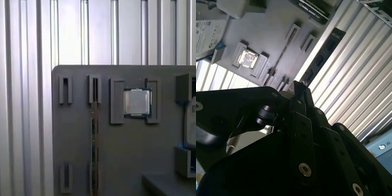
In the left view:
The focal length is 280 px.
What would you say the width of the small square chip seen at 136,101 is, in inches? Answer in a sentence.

Side to side, the width of the small square chip seen at 136,101 is about 1.3 in.

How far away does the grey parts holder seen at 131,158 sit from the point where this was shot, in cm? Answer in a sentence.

The grey parts holder seen at 131,158 sits 36.6 cm from the camera.

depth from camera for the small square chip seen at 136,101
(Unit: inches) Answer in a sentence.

The small square chip seen at 136,101 has a depth from the camera of 13.9 in.

